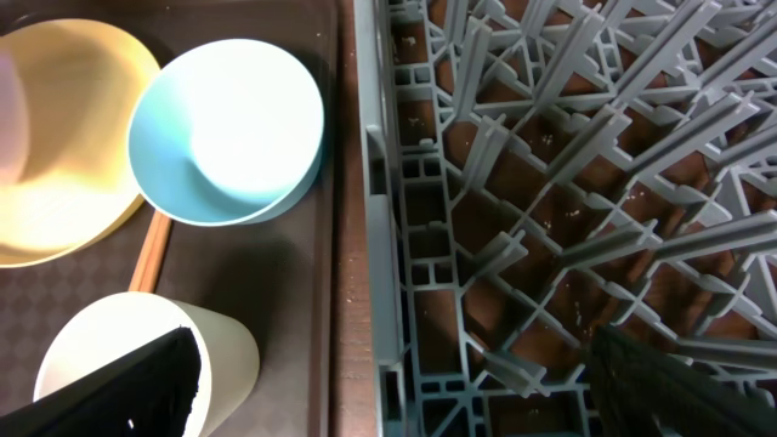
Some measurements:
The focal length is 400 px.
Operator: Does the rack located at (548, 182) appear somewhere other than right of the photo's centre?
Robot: no
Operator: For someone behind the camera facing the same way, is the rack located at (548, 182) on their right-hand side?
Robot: yes
